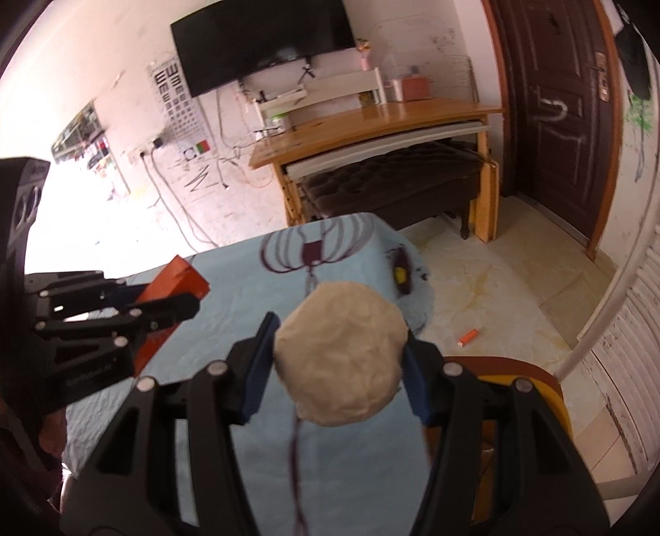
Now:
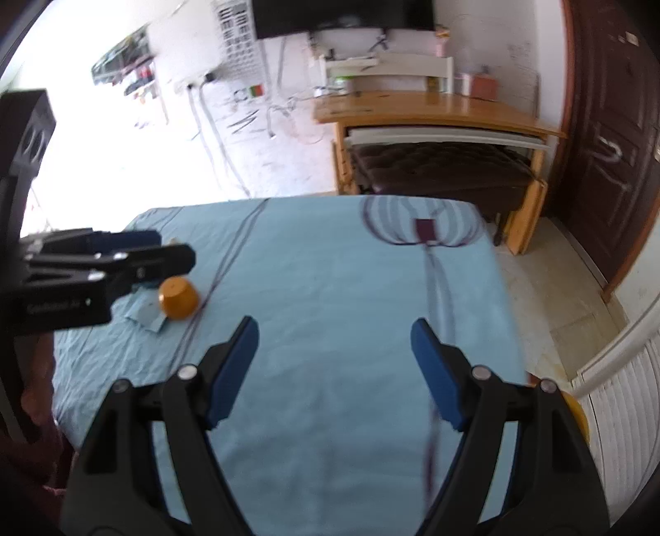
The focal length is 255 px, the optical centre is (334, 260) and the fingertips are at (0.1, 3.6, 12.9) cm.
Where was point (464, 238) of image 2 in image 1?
[348, 250]
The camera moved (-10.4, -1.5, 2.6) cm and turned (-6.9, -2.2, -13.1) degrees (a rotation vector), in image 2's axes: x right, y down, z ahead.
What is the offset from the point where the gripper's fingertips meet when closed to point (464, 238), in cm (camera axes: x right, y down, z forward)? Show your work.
In image 1: (348, 250)
Lens distortion: too large to triangulate
Estimated depth ~ 24.0 cm
Right of the camera ~ 13.5 cm
Down from the camera ~ -2.3 cm
From the fingertips = (right, down, depth) - fingertips = (13.5, -2.3, 24.0) - (0.1, 3.6, 12.9) = (13.4, -5.9, 11.1) cm
Between the fingers? no
